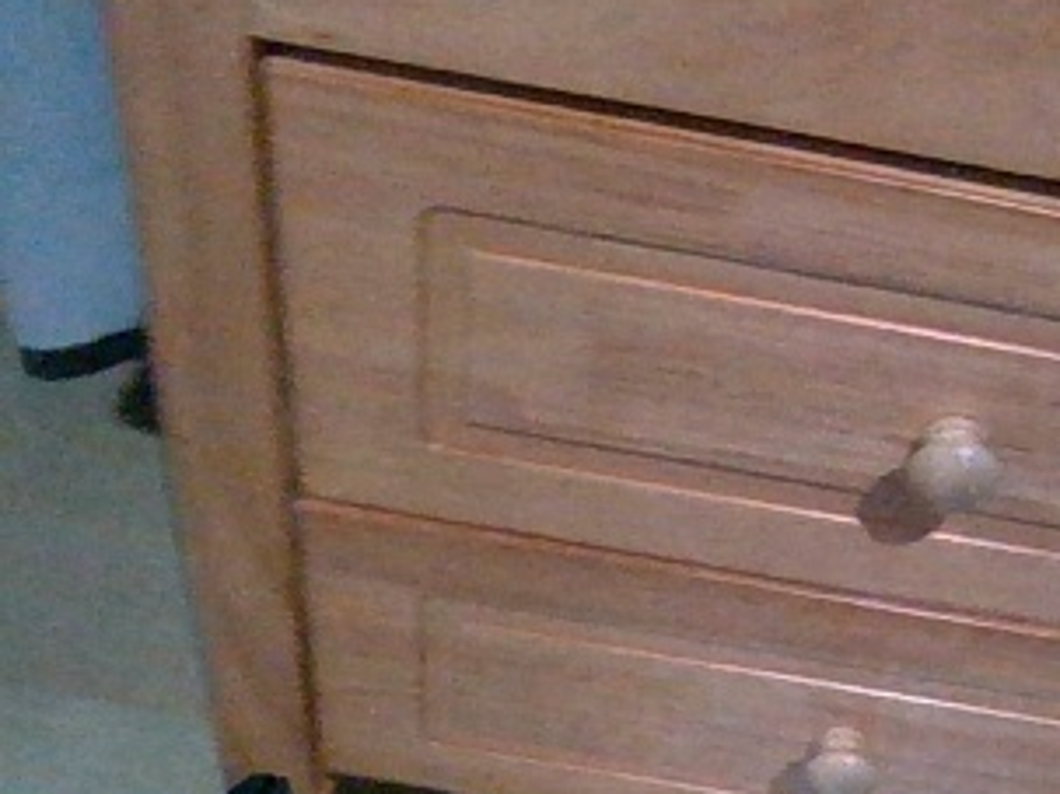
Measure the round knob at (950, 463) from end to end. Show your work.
True span ≈ 2.4 cm
Edge pixels: (921, 435), (986, 499)
Apparent span = √((986 - 921)² + (499 - 435)²) = 91 px
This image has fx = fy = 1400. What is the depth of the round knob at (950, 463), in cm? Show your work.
Depth = focal length · true span / apparent span = 1400 · 2.4 / 91 = 36.9 cm
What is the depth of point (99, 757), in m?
0.646
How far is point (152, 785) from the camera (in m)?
0.640
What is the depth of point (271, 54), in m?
0.325
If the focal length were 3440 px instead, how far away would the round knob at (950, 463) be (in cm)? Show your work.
Depth = focal length · true span / apparent span = 3440 · 2.4 / 91 = 90.7 cm
